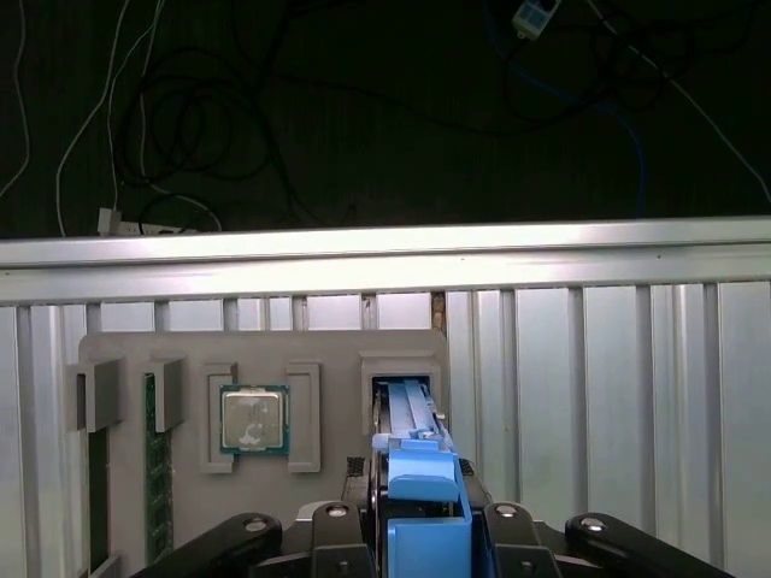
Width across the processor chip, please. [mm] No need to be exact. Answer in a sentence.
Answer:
My estimate is 35 millimetres.
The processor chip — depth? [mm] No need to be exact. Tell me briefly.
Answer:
Somewhere near 254 millimetres.
